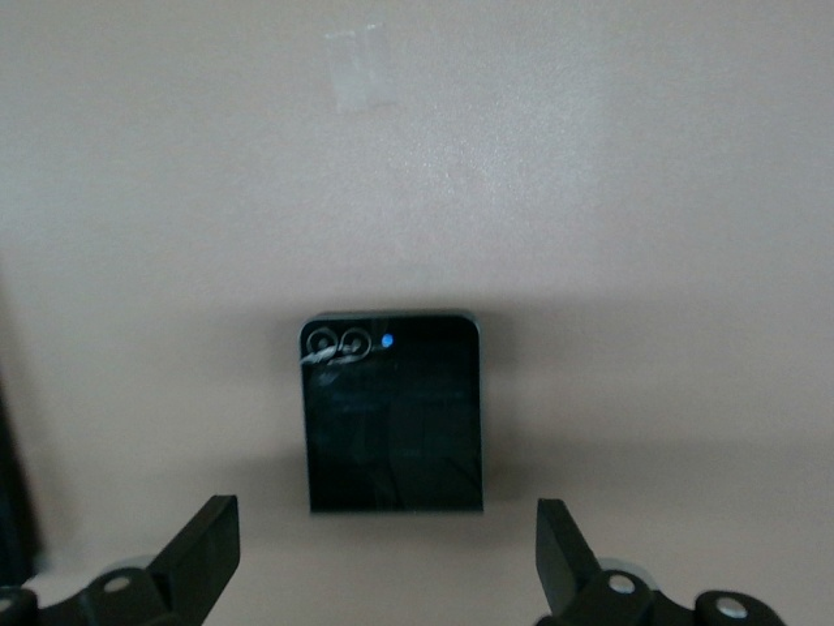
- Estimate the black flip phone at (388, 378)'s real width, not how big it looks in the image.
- 6.6cm
